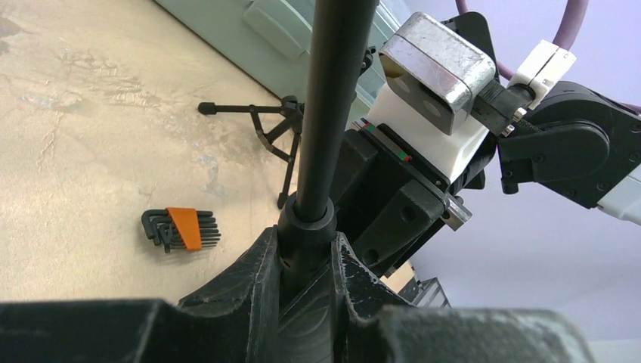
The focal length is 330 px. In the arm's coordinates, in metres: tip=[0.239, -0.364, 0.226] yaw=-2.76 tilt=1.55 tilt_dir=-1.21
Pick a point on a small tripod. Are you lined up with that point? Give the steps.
Small tripod: pixel (290, 109)
Where the gripper would land if lowered vertically: (132, 332)
Gap right in the picture: about 0.061 m
Gap up in the picture: about 0.258 m
Picture right, in the arm's axes = (cos(yaw), sin(yaw)) = (cos(-2.76), sin(-2.76)) = (-0.928, -0.372)
Picture up, in the arm's axes = (-sin(yaw), cos(yaw)) = (0.372, -0.928)
Move = gap right * picture right + gap up * picture up = 0.061 * (-0.928, -0.372) + 0.258 * (0.372, -0.928) = (0.039, -0.262) m
New position = tip + move = (0.239, -0.364) + (0.039, -0.262) = (0.278, -0.626) m
Length of the move = sqrt(0.039^2 + (-0.262)^2) = 0.265 m
Lined up (within 0.02 m)? 0.265 >= 0.02, so no
